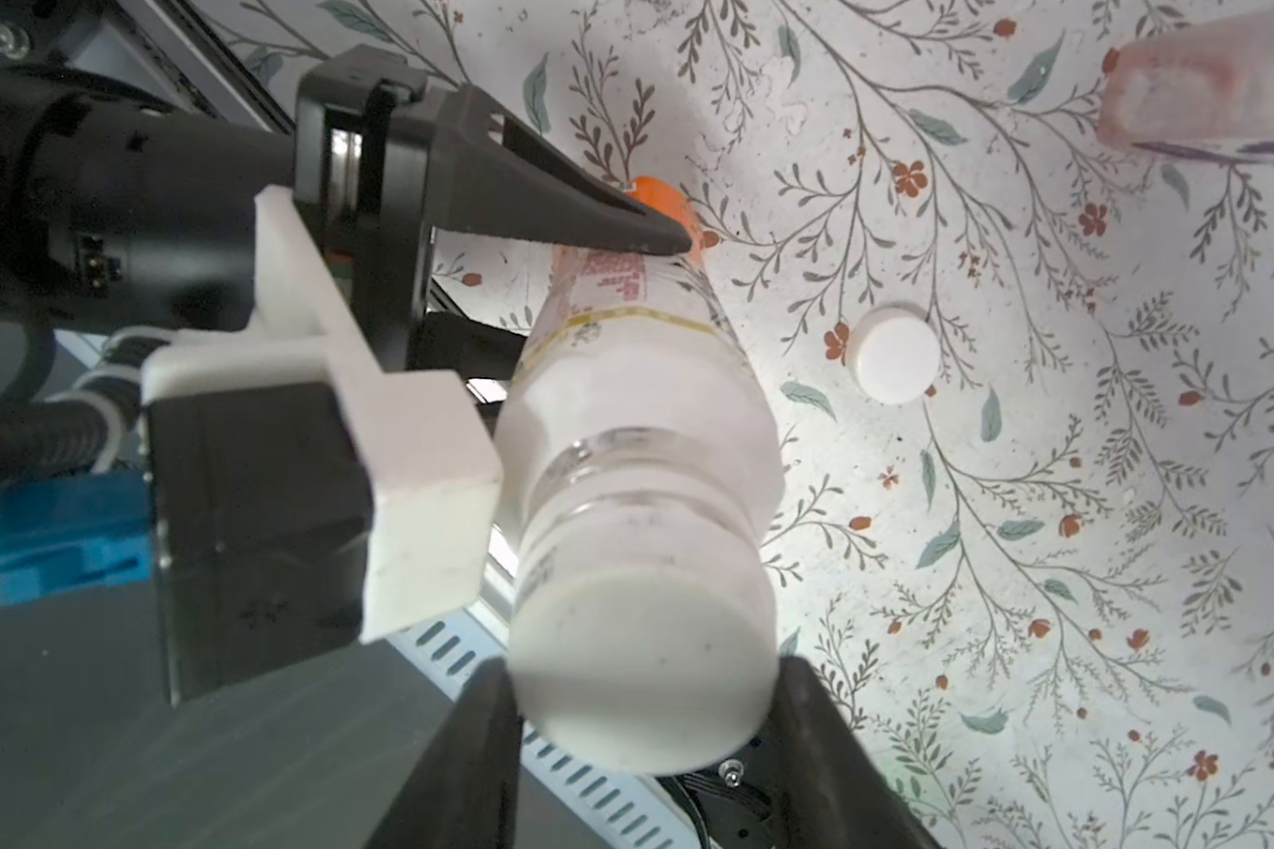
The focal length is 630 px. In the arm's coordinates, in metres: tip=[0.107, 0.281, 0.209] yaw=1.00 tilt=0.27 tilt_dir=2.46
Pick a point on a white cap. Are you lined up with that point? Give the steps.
White cap: at (642, 670)
Spot straight below the gripper: (647, 698)
Offset right in the image ≈ -0.001 m
Offset up in the image ≈ 0.009 m
Image right, in the arm's axes = (cos(yaw), sin(yaw)) = (cos(1.00), sin(1.00)) = (0.540, 0.841)
Image up, in the arm's axes = (-sin(yaw), cos(yaw)) = (-0.841, 0.540)
Move = offset right * image right + offset up * image up = -0.001 * (0.540, 0.841) + 0.009 * (-0.841, 0.540) = (-0.008, 0.004) m
Goal = tip + move = (0.107, 0.281) + (-0.008, 0.004) = (0.099, 0.285) m
Distance to move = sqrt((-0.008)^2 + 0.004^2) = 0.009 m
Lined up (within 0.02 m)? 0.009 < 0.02, so yes
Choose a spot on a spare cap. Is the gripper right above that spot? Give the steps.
Spare cap: at (887, 352)
Spot straight below the gripper: (647, 698)
Offset right in the image ≈ 0.113 m
Offset up in the image ≈ 0.009 m
Image right, in the arm's axes = (cos(yaw), sin(yaw)) = (cos(1.00), sin(1.00)) = (0.540, 0.841)
Image up, in the arm's axes = (-sin(yaw), cos(yaw)) = (-0.841, 0.540)
Move = offset right * image right + offset up * image up = 0.113 * (0.540, 0.841) + 0.009 * (-0.841, 0.540) = (0.053, 0.100) m
Goal = tip + move = (0.107, 0.281) + (0.053, 0.100) = (0.160, 0.381) m
Distance to move = sqrt(0.053^2 + 0.100^2) = 0.113 m
Lined up (within 0.02 m)? 0.113 >= 0.02, so no
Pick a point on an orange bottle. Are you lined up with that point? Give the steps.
Orange bottle: at (631, 421)
Spot straight below the gripper: (647, 698)
Offset right in the image ≈ -0.003 m
Offset up in the image ≈ 0.034 m
Image right, in the arm's axes = (cos(yaw), sin(yaw)) = (cos(1.00), sin(1.00)) = (0.540, 0.841)
Image up, in the arm's axes = (-sin(yaw), cos(yaw)) = (-0.841, 0.540)
Move = offset right * image right + offset up * image up = -0.003 * (0.540, 0.841) + 0.034 * (-0.841, 0.540) = (-0.030, 0.016) m
Goal = tip + move = (0.107, 0.281) + (-0.030, 0.016) = (0.077, 0.297) m
Distance to move = sqrt((-0.030)^2 + 0.016^2) = 0.034 m
Lined up (within 0.02 m)? 0.034 >= 0.02, so no
